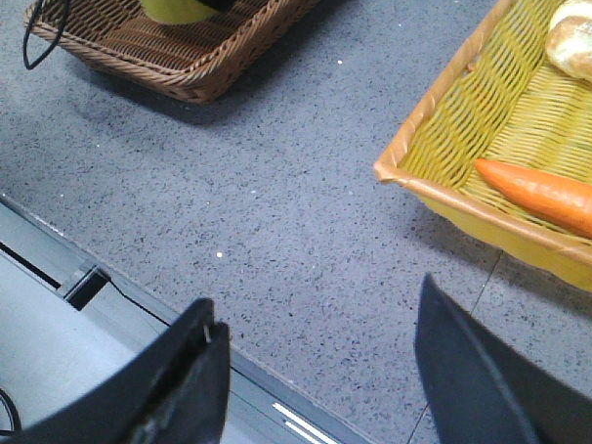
Query: What would it take, sideways and vertically, for the arm to point at the croissant at (587, 25)?
Result: 22.1 centimetres right, then 6.3 centimetres up
Query: Which way should you move, and how far in each direction, so you point directly at the yellow basket at (500, 104)?
Result: 15.1 centimetres right, then 0.4 centimetres up
Query: what's the side-to-side gap from the fingers to the carrot at (587, 209)
Result: 16.7 centimetres right
